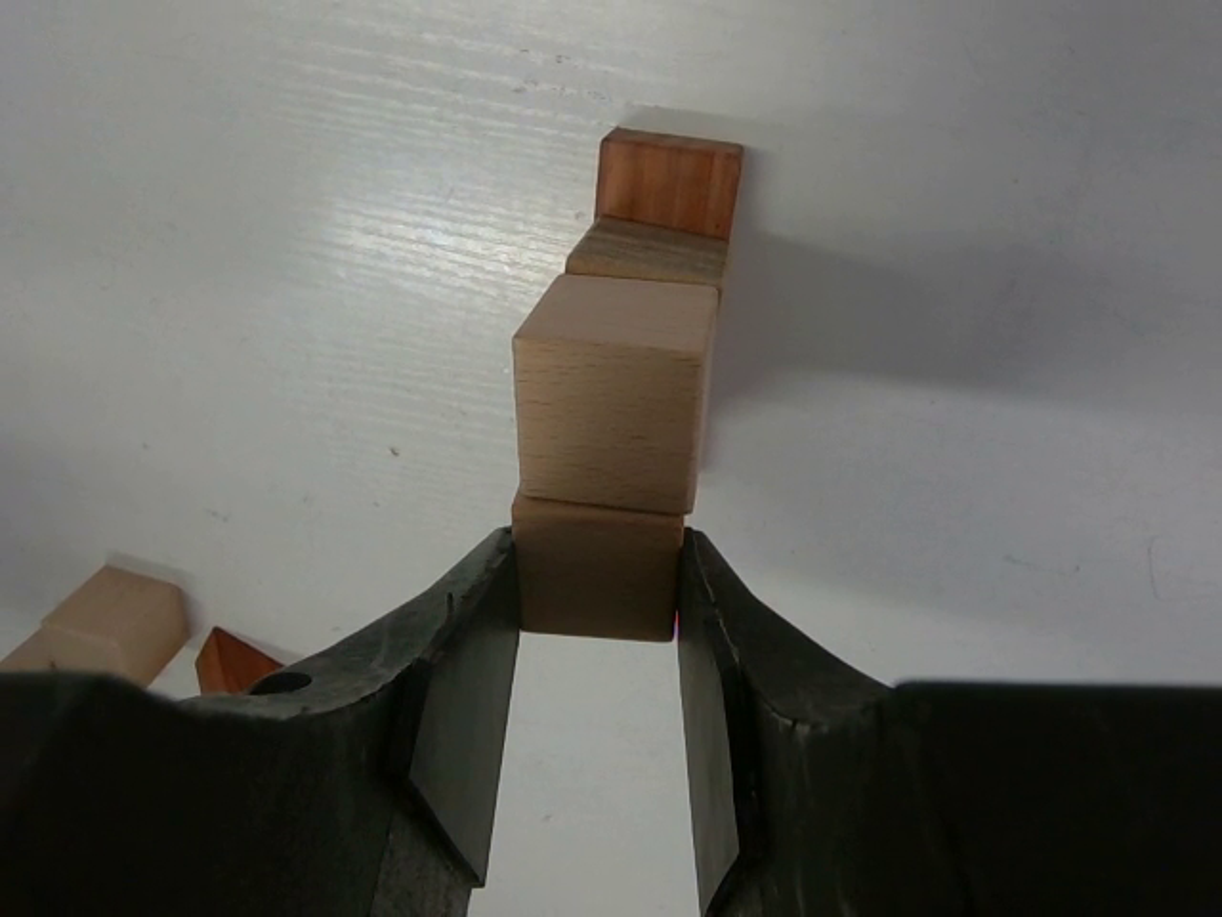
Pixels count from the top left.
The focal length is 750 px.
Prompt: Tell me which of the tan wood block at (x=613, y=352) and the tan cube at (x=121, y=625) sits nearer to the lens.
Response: the tan wood block

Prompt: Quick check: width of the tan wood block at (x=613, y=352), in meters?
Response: 0.029m

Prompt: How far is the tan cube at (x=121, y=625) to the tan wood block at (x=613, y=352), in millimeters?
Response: 236mm

